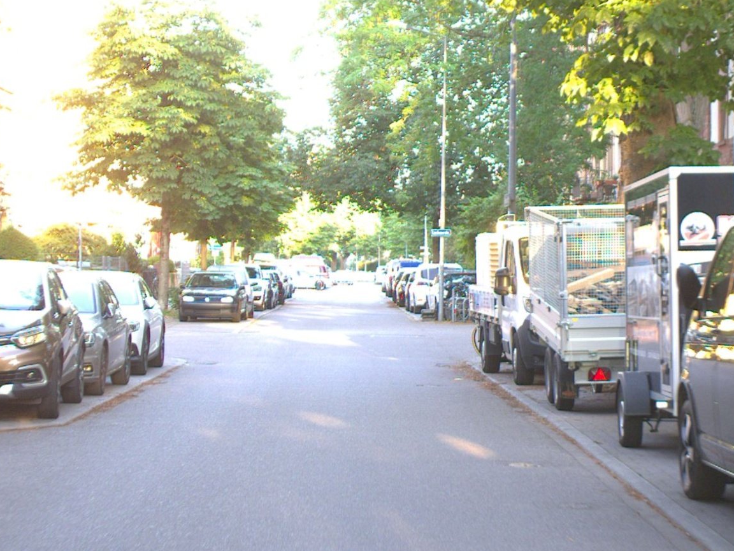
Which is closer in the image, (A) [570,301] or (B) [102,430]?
(B) [102,430]

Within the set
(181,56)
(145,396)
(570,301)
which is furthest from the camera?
(181,56)

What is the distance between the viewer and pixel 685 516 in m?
13.8

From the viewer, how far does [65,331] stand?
21489 mm

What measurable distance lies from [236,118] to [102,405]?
140 feet

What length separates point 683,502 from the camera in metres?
14.4

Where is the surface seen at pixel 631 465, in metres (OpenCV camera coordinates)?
(2.05, 1.46, 16.90)

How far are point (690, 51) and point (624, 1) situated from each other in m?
4.78

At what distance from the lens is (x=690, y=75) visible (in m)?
26.2

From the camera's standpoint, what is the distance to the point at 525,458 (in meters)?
17.6

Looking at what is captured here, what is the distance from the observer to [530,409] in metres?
24.2

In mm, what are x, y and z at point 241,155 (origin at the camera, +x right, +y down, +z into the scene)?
(-3742, -3519, 64880)

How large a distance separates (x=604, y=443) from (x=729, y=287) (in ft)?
16.4

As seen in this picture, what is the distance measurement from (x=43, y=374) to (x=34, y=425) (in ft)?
1.62

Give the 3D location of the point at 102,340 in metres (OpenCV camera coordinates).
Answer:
(-3.11, 0.76, 25.61)

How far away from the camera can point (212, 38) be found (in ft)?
209

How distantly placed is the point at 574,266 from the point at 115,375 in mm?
6119

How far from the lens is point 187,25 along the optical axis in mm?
63721

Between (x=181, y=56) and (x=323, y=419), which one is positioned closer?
(x=323, y=419)

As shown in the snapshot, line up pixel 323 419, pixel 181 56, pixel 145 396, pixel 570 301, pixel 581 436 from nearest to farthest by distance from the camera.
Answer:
pixel 581 436
pixel 323 419
pixel 570 301
pixel 145 396
pixel 181 56

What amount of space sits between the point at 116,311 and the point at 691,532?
1452cm

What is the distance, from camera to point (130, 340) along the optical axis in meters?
26.7
